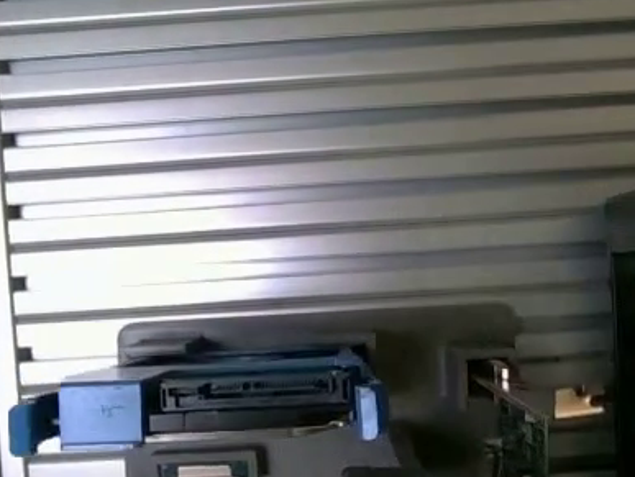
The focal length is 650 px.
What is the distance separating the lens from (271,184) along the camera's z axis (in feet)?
1.190

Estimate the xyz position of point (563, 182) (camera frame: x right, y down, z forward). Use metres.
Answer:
(0.136, -0.030, 0.360)

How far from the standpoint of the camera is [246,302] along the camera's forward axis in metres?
0.358

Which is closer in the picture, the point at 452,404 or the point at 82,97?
the point at 452,404

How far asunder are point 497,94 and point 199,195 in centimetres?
17.4

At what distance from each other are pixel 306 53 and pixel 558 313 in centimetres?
20.1

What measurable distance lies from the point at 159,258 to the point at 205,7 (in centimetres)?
14.1

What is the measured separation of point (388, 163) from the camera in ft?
1.190

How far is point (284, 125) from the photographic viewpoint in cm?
36.5

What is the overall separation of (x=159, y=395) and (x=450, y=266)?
20.2cm

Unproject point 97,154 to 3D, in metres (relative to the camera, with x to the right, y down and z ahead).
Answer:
(-0.122, -0.046, 0.367)

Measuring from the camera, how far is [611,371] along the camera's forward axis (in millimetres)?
351

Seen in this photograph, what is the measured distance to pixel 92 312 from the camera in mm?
360

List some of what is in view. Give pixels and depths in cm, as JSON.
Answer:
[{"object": "disk", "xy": [210, 400], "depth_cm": 20.1}]

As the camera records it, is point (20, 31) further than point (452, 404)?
Yes

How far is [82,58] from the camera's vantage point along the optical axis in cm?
37.1

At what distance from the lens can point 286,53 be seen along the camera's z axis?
0.368m
